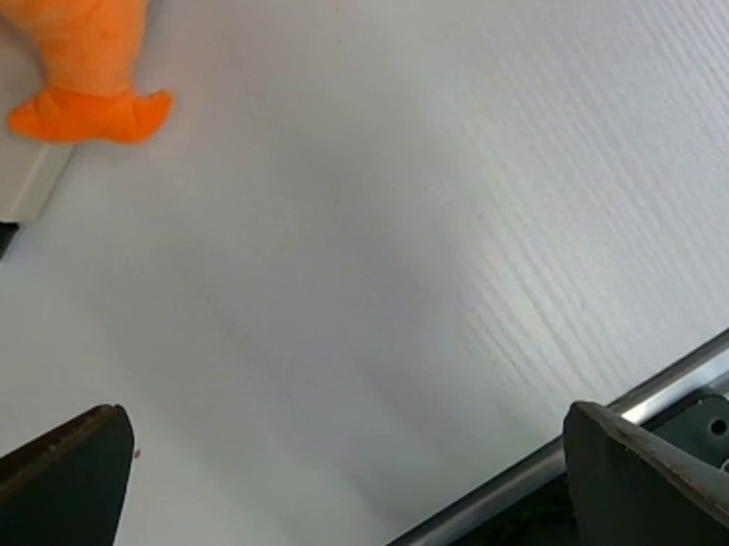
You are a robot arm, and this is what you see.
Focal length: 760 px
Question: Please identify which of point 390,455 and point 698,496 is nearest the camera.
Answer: point 698,496

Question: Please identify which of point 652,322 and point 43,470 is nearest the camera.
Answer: point 43,470

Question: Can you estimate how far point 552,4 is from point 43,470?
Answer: about 27.4 centimetres

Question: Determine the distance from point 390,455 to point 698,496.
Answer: about 25.5 centimetres

